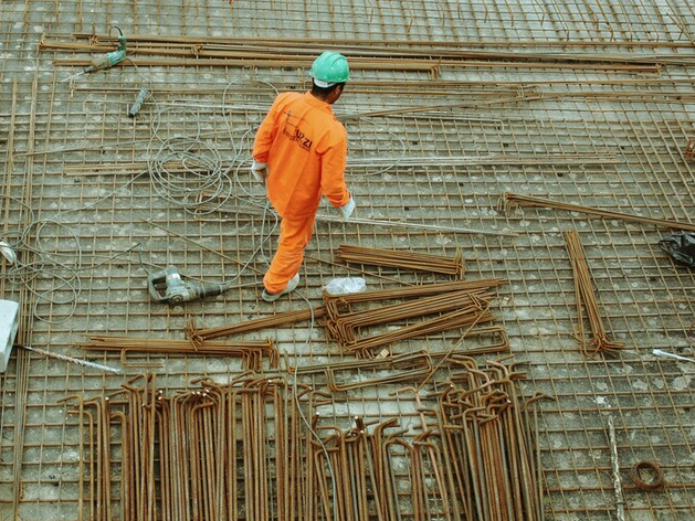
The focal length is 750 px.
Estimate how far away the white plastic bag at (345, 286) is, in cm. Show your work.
Edges: (323, 288), (365, 283)
True size: about 32.2 cm
Size in pixels = sqrt((365 - 323)^2 + (288 - 283)^2) = 42 px
Distance from the camera = focal length * true size / size in pixels = 750 * 32.2 / 42 = 575.0 cm
